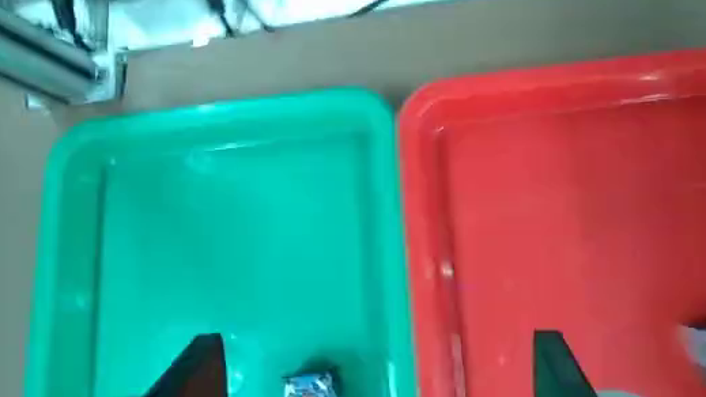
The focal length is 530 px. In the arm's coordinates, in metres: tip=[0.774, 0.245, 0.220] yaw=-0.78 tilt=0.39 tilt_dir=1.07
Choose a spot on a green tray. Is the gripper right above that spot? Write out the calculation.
Green tray: at (242, 222)
Going straight down, the gripper lands at: (433, 310)
Gap right in the image: about -0.142 m
Gap up in the image: about 0.062 m
Image right, in the arm's axes = (cos(yaw), sin(yaw)) = (cos(-0.78), sin(-0.78)) = (0.711, -0.703)
Image up, in the arm's axes = (-sin(yaw), cos(yaw)) = (0.703, 0.711)
Move = gap right * image right + gap up * image up = -0.142 * (0.711, -0.703) + 0.062 * (0.703, 0.711) = (-0.057, 0.144) m
Target = tip + move = (0.774, 0.245) + (-0.057, 0.144) = (0.717, 0.389) m
Length of the move = sqrt((-0.057)^2 + 0.144^2) = 0.155 m
Lined up (within 0.02 m)? 0.155 >= 0.02, so no
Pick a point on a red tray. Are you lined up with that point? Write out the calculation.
Red tray: at (611, 203)
Going straight down, the gripper lands at: (433, 310)
Gap right in the image: about 0.122 m
Gap up in the image: about 0.069 m
Image right, in the arm's axes = (cos(yaw), sin(yaw)) = (cos(-0.78), sin(-0.78)) = (0.711, -0.703)
Image up, in the arm's axes = (-sin(yaw), cos(yaw)) = (0.703, 0.711)
Move = gap right * image right + gap up * image up = 0.122 * (0.711, -0.703) + 0.069 * (0.703, 0.711) = (0.135, -0.037) m
Target = tip + move = (0.774, 0.245) + (0.135, -0.037) = (0.909, 0.208) m
Length of the move = sqrt(0.135^2 + (-0.037)^2) = 0.140 m
Lined up (within 0.02 m)? 0.140 >= 0.02, so no
